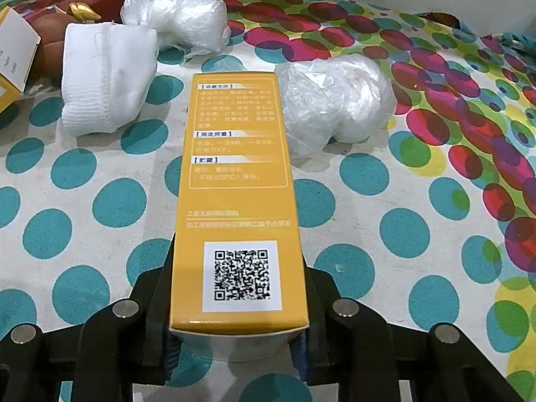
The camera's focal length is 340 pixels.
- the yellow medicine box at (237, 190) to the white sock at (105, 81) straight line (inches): 4
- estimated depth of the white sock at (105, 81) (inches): 6
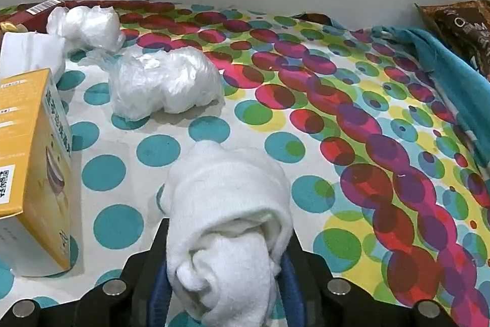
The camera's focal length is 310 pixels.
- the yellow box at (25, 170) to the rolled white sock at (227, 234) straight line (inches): 3
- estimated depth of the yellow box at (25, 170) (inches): 4
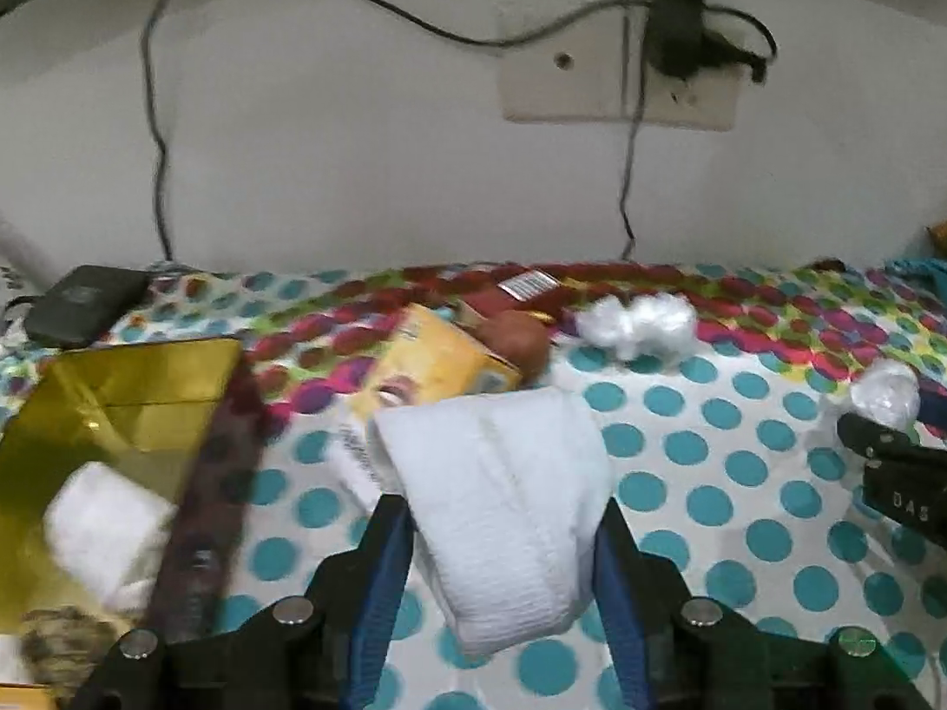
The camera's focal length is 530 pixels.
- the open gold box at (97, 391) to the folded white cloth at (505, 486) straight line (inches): 13
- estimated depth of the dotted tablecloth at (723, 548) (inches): 9
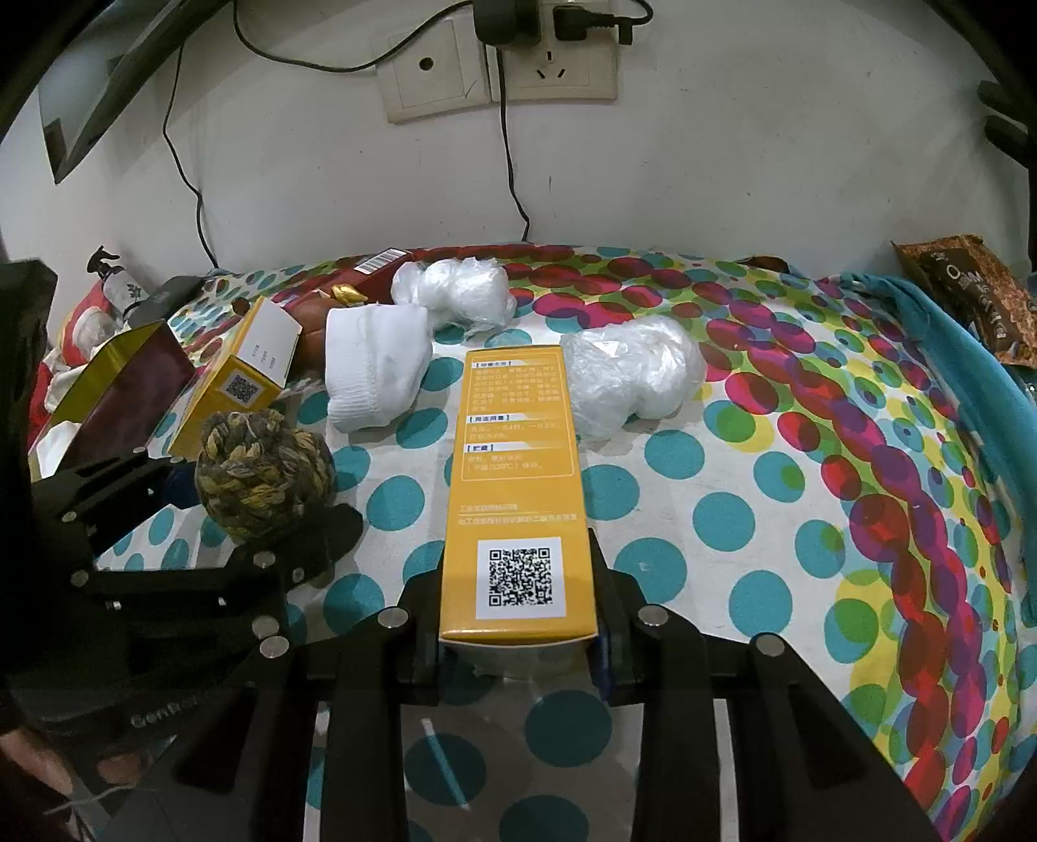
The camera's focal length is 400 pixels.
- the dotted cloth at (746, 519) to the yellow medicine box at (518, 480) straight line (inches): 4
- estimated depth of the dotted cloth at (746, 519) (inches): 5
